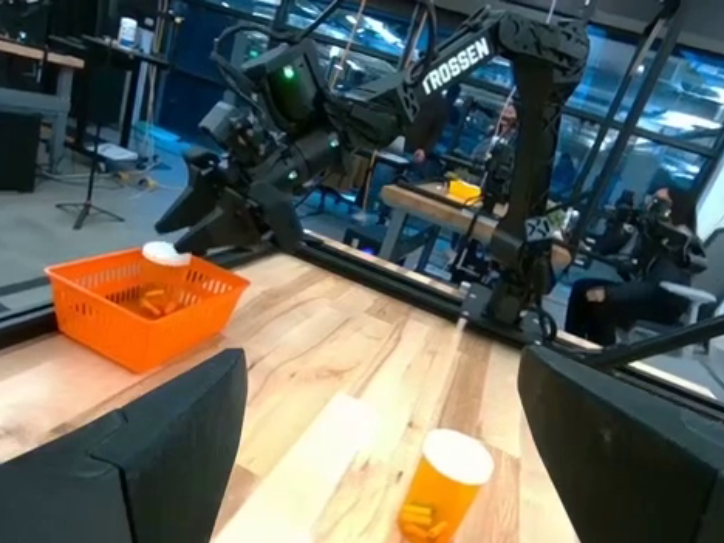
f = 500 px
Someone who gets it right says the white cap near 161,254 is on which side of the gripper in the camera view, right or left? left
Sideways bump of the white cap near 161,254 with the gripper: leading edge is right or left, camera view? left
